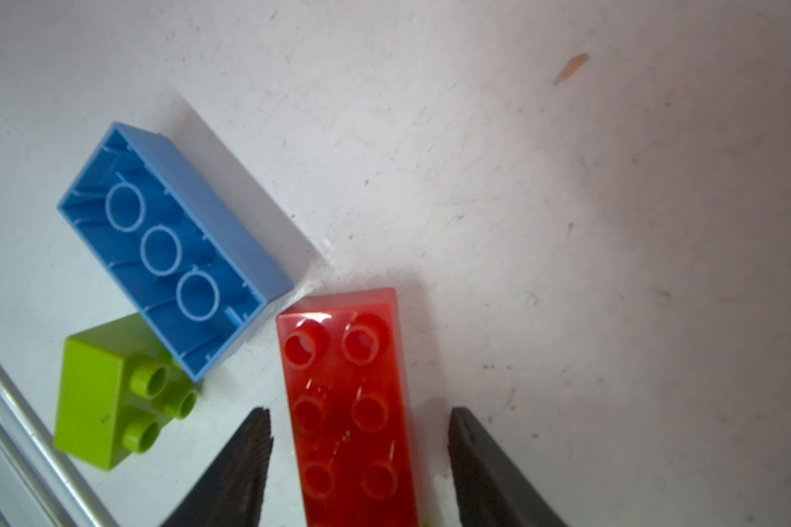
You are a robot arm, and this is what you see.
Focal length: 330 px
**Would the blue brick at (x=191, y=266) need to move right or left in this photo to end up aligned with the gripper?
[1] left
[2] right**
2

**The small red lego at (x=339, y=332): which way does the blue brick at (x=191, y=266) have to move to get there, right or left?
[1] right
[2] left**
1

